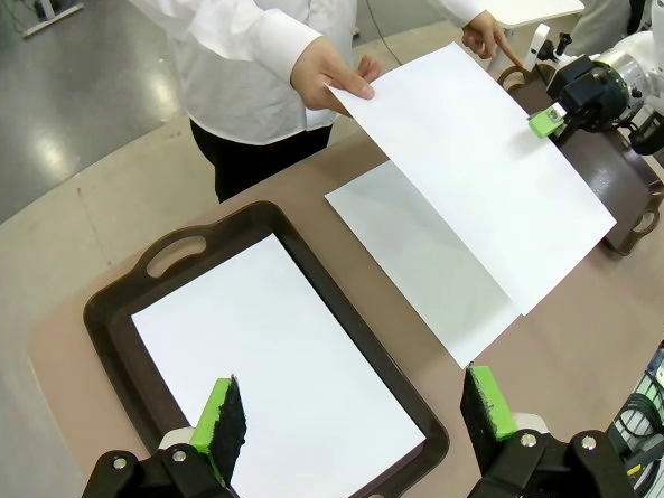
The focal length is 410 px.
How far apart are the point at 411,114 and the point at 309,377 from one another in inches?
12.37

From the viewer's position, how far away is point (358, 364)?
0.463m

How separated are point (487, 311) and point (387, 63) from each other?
1.907 metres

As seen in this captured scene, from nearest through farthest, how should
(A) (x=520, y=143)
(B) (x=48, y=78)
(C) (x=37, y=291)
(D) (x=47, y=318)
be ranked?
1. (A) (x=520, y=143)
2. (D) (x=47, y=318)
3. (C) (x=37, y=291)
4. (B) (x=48, y=78)

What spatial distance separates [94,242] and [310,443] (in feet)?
4.434

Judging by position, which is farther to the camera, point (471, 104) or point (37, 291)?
point (37, 291)

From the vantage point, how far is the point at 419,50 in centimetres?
213.9

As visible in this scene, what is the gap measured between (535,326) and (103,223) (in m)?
1.518

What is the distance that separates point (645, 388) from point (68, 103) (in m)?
2.478

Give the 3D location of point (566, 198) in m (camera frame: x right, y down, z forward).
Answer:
(0.253, -0.055, 0.385)

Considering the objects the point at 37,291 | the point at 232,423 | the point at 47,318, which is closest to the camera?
the point at 232,423

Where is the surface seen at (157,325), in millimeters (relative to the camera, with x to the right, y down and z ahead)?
(-213, 92, 457)

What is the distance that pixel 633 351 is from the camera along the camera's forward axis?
506mm

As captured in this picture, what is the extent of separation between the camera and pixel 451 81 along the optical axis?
1.389ft

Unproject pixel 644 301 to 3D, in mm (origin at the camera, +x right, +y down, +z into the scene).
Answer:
(540, 88, 546)

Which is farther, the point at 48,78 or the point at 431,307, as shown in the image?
the point at 48,78

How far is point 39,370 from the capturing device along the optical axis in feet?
1.367

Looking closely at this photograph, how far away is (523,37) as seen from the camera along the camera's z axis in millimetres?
2199

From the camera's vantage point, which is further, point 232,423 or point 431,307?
point 431,307

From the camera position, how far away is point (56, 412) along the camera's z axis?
399 mm

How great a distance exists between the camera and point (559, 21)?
2.411 metres

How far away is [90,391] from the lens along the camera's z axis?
41.8cm

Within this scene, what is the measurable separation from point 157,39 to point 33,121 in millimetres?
811
